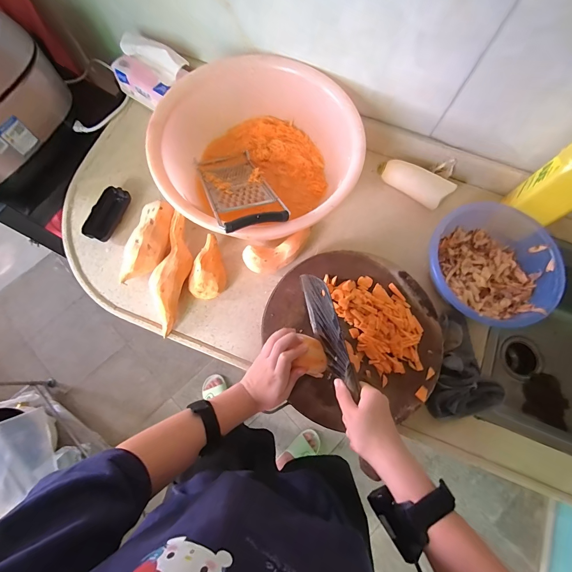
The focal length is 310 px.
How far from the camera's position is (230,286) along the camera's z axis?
1.925 feet

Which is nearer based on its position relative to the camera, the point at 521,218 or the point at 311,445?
the point at 521,218

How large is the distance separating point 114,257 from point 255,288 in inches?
10.88

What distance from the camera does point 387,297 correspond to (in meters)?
0.53

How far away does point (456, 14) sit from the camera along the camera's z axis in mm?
439

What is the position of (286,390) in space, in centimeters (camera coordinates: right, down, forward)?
(0.1, 15.6, 46.5)

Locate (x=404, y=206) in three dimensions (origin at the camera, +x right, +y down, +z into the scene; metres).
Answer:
(0.247, -0.165, 0.649)

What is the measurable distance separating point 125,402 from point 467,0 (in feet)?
5.12

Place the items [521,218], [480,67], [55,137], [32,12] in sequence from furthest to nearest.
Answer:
[32,12], [55,137], [521,218], [480,67]

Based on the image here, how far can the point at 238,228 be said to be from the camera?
18.18 inches

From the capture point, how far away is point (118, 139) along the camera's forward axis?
2.167 feet

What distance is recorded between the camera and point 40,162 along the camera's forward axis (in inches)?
25.05

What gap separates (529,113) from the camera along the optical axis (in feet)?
1.76

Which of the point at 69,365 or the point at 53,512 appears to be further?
the point at 69,365

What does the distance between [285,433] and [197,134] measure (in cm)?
112.5

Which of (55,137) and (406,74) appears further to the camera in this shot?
(55,137)

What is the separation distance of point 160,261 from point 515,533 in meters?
1.72

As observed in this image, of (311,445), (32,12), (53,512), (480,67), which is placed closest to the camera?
(53,512)

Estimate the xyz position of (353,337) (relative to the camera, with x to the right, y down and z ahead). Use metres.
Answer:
(0.113, 0.088, 0.524)

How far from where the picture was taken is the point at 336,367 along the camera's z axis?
450 mm

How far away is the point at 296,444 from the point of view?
1.22 meters

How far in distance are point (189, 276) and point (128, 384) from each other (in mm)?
992

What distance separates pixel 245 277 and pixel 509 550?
5.020ft
